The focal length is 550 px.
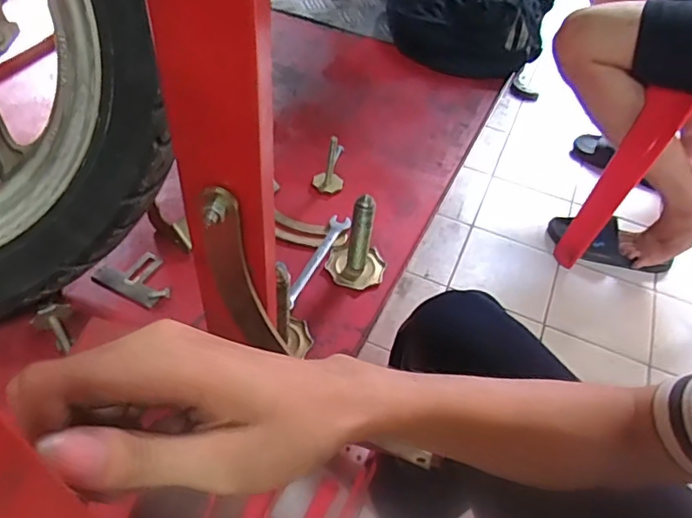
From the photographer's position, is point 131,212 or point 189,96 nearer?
point 189,96

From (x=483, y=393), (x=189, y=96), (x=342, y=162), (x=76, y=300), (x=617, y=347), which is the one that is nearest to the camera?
(x=189, y=96)

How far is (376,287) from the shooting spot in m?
0.53

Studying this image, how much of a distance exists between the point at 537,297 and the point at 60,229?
3.332 feet

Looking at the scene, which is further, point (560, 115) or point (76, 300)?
point (560, 115)

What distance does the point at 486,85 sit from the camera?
0.79m

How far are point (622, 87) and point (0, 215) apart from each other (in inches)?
40.67

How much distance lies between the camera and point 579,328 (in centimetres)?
116.1

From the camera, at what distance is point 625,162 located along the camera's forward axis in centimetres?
113.2

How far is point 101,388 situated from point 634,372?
116.1 centimetres

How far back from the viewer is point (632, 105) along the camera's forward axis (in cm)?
105.9

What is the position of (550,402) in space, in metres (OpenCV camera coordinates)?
(0.121, 0.086, 0.336)

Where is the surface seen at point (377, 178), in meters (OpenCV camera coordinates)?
(0.035, -0.091, 0.630)

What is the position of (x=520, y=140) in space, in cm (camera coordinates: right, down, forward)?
(56.0, -38.4, 181.8)

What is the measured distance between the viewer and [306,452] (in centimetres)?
20.8

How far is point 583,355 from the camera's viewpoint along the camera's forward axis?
1.14 m

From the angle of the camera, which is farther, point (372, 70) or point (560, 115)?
point (560, 115)

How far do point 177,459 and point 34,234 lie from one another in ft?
0.99

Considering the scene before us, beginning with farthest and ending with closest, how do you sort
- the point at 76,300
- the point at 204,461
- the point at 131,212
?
the point at 76,300 → the point at 131,212 → the point at 204,461

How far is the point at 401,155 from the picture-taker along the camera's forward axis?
2.195ft

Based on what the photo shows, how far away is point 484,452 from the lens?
1.048 feet

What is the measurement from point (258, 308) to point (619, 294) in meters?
1.16

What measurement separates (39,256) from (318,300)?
0.770 feet
